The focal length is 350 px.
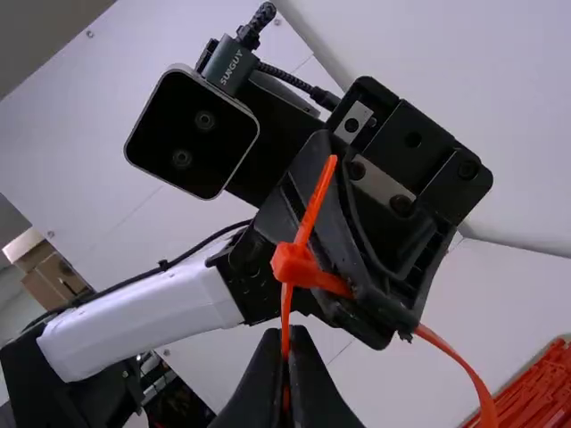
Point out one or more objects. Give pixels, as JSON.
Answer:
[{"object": "strap", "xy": [284, 312]}]

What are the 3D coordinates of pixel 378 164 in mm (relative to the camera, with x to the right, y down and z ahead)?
(41, -24, 156)

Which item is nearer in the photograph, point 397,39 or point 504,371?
point 504,371

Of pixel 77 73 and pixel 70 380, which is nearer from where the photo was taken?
pixel 70 380

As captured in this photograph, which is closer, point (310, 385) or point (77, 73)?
point (310, 385)

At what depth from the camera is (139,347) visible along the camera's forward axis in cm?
28.0

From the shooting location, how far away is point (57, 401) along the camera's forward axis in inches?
11.23

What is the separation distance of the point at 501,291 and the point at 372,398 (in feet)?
1.050

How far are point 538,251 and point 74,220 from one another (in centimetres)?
101.7

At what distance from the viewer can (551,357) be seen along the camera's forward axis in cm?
47.6

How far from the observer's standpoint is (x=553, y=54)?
40.5 cm

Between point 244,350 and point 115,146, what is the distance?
1.911 feet

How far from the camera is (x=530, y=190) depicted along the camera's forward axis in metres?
0.598

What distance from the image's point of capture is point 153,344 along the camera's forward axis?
27.8cm

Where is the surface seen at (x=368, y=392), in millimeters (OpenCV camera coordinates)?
(162, 347, 691)

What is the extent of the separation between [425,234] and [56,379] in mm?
315

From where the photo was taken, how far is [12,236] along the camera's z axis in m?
2.973

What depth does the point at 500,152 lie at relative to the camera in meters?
0.596
